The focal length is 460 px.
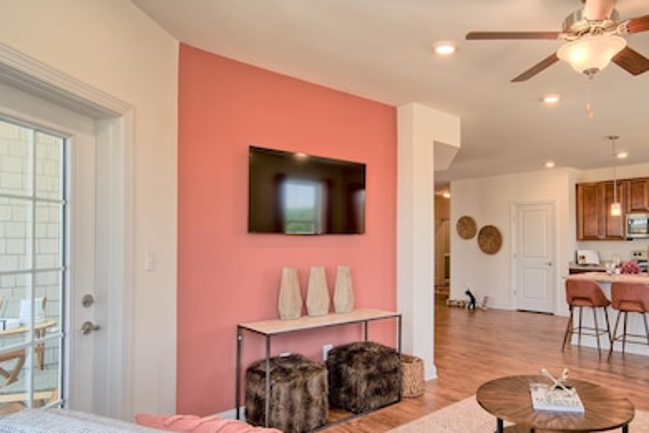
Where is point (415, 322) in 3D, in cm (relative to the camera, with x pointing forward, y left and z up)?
(410, -85, -98)

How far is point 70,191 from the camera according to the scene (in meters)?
2.42

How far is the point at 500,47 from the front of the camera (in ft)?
9.41

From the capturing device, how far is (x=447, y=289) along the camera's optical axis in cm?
1076

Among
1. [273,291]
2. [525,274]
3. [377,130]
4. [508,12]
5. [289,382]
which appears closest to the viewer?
[508,12]

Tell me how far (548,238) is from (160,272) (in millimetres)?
6713

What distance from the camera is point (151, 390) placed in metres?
2.78

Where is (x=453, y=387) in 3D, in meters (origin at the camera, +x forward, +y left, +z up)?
(3.84, -1.15, -1.50)

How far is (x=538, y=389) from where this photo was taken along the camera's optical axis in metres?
2.28

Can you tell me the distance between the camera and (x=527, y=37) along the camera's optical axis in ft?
6.88

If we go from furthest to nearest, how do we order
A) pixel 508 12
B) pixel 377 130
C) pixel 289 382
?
1. pixel 377 130
2. pixel 289 382
3. pixel 508 12

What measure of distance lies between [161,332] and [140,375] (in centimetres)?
27

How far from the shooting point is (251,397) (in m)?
3.15

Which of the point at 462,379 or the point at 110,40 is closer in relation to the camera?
the point at 110,40

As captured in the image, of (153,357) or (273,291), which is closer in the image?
(153,357)

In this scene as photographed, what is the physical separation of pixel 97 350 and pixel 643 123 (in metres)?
5.27

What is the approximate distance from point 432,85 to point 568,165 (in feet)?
15.6

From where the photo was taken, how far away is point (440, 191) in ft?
33.4

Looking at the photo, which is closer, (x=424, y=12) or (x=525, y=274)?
(x=424, y=12)

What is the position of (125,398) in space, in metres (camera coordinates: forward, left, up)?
(2.56, 0.99, -0.94)

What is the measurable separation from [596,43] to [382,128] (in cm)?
238

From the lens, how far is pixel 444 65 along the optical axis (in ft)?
10.6

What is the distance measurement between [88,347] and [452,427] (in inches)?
87.5
